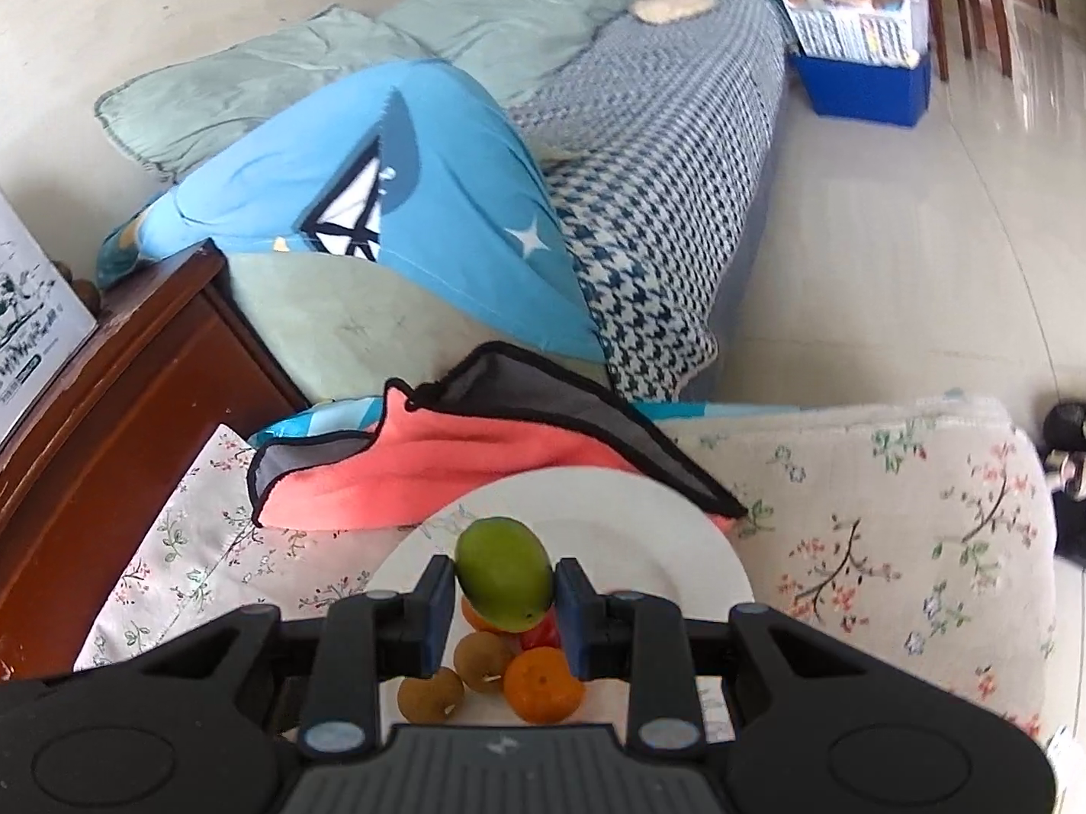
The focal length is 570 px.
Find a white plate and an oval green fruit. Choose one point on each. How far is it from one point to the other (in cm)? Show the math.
White plate: pixel (633, 534), depth ≈ 26.1 cm
Oval green fruit: pixel (502, 562), depth ≈ 13.7 cm
Offset in the image plane ≈ 6.4 cm
Depth offset = 26.1 - 13.7 = 12.4 cm
Distance = √(offset in the image plane² + depth offset²) = √(6.4² + 12.4²) = 14.0 cm
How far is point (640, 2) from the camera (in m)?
1.110
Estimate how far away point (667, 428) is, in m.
0.313
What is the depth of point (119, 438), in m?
0.388
